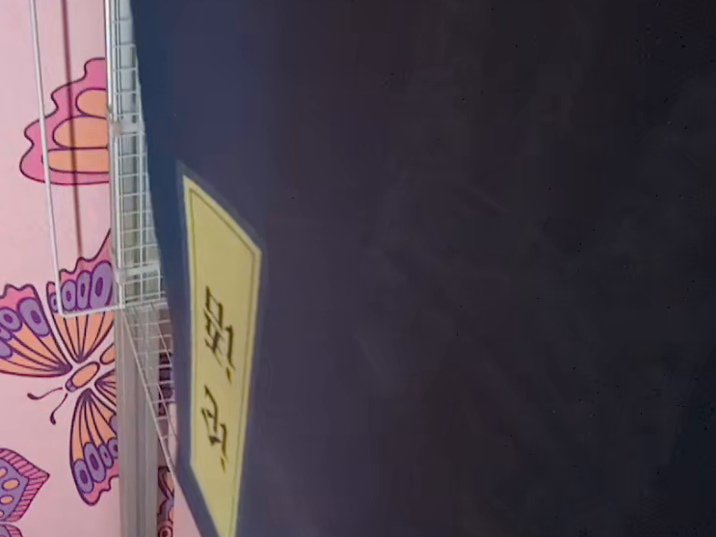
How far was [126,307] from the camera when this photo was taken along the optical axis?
1.431 feet

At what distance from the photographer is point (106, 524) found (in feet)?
2.03

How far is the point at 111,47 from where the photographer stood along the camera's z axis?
0.35 metres

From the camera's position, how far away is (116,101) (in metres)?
0.36

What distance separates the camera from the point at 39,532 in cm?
58.3

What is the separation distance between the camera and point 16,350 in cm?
46.0

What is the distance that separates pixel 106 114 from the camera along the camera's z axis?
386mm

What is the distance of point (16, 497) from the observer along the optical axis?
1.786 feet

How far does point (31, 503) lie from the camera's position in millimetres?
557
